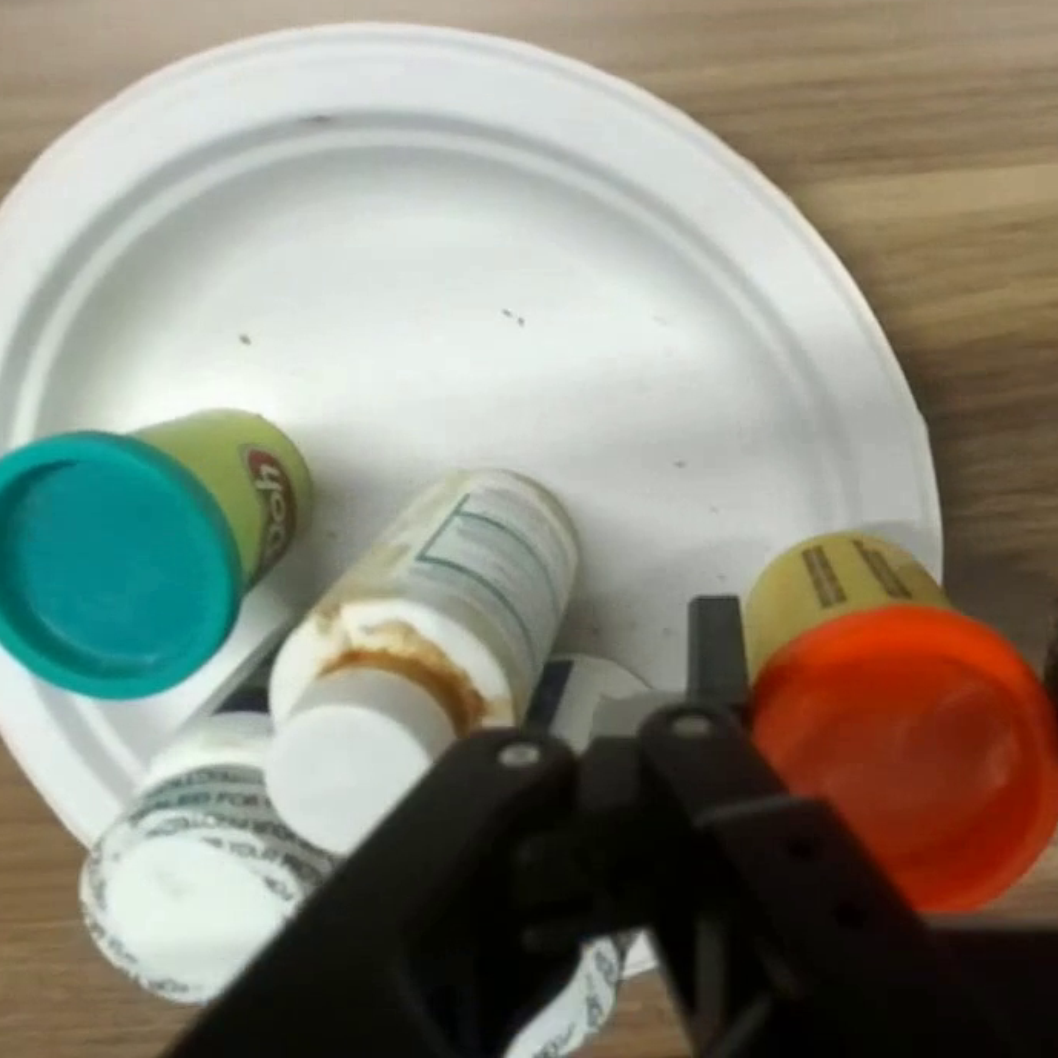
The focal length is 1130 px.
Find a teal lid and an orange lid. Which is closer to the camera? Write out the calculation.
Teal lid: pixel (100, 561), depth: about 20.9 cm
Orange lid: pixel (906, 730), depth: about 15.8 cm
Compare the depths: 15.8 < 20.9
Answer: orange lid
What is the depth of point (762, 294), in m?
0.219
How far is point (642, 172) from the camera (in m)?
0.211
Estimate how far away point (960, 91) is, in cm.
22.3
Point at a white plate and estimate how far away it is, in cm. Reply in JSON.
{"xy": [380, 234], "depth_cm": 23.4}
